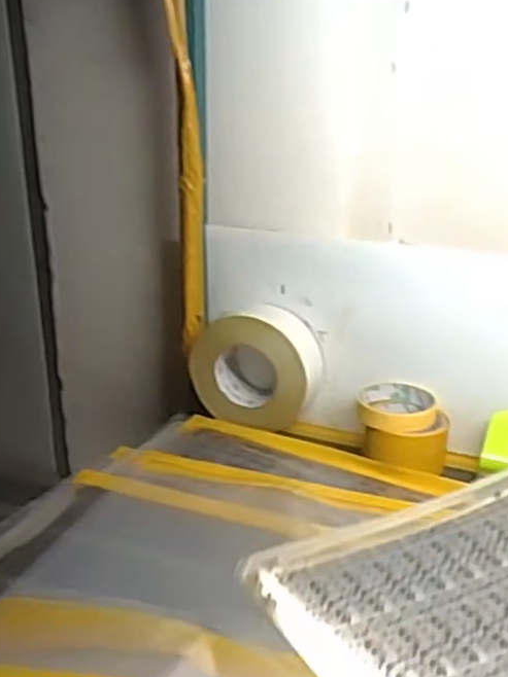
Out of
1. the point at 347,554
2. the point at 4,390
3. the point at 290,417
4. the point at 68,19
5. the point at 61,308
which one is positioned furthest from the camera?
the point at 4,390

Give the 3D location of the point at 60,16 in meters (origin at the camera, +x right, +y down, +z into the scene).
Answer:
(-0.235, -0.388, 0.970)

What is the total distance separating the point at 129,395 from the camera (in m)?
1.092

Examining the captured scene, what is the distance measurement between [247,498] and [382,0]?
60.9cm

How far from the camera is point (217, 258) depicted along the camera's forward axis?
90.2 cm

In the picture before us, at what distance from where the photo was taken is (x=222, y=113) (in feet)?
2.823

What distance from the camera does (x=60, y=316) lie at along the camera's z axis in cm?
111.2

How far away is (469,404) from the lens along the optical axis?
33.16 inches

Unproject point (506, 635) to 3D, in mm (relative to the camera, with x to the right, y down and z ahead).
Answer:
(105, 124, 305)

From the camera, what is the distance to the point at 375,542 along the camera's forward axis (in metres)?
0.350

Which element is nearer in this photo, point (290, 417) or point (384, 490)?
point (384, 490)

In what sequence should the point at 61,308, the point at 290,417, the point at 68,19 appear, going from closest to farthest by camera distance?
the point at 290,417, the point at 68,19, the point at 61,308

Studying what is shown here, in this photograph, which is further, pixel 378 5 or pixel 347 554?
pixel 378 5

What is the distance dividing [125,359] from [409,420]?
45.5 cm

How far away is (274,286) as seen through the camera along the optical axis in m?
0.883

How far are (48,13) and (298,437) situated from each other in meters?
0.601

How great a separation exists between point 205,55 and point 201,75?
23 mm

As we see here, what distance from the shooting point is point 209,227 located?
893 mm

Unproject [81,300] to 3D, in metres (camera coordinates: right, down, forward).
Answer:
(-0.243, -0.052, 1.086)

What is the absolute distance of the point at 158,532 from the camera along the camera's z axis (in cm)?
66.2

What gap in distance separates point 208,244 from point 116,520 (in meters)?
0.354

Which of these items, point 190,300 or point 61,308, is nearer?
point 190,300

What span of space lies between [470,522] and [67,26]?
2.723ft
